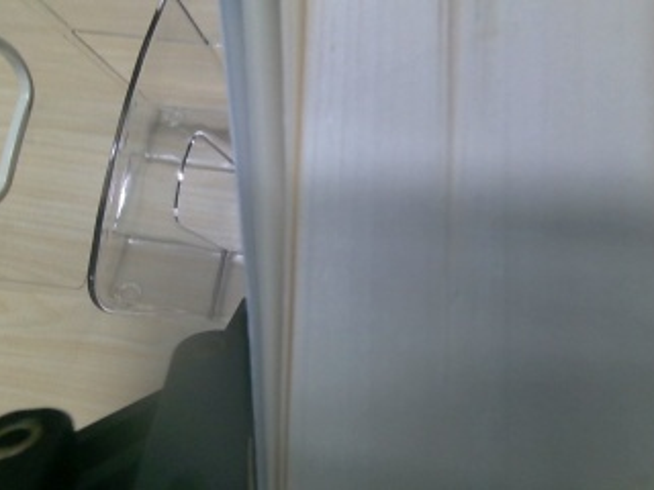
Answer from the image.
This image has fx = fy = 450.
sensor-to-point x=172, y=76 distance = 0.33 m
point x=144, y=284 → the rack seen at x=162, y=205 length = 0.06 m
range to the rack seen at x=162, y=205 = 0.32 m
